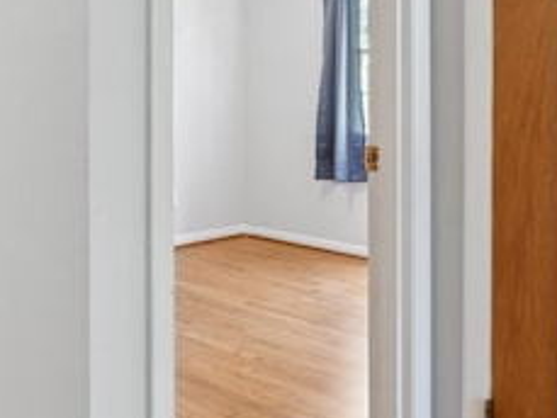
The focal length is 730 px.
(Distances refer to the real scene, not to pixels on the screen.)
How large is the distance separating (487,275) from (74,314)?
1112 millimetres

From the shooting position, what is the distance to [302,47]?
5868mm

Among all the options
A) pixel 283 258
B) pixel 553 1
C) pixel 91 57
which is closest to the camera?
pixel 91 57

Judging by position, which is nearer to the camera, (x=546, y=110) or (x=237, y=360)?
(x=546, y=110)

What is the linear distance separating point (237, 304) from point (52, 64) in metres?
3.29

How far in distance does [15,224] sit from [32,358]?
22cm

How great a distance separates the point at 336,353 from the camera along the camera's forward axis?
3.52m

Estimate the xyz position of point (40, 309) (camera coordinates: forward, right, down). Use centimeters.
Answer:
(118, -39, 16)

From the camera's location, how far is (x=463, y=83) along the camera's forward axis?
1872 mm

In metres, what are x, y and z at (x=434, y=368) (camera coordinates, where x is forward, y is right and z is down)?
(2.02, 0.37, 0.39)

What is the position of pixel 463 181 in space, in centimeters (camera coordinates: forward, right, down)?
(190, 44, -8)

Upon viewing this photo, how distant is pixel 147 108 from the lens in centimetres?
113

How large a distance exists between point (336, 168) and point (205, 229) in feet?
3.96

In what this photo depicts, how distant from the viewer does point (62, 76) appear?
1076 millimetres

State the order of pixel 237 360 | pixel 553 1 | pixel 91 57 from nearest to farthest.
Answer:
pixel 91 57 < pixel 553 1 < pixel 237 360

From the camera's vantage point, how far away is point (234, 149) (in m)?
6.26

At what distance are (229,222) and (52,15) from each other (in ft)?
17.2

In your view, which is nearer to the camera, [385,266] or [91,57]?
[91,57]

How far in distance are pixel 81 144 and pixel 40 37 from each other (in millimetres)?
206

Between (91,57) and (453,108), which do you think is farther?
(453,108)

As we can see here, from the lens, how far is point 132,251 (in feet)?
3.75

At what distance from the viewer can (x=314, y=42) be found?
579 centimetres

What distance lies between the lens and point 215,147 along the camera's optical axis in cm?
609
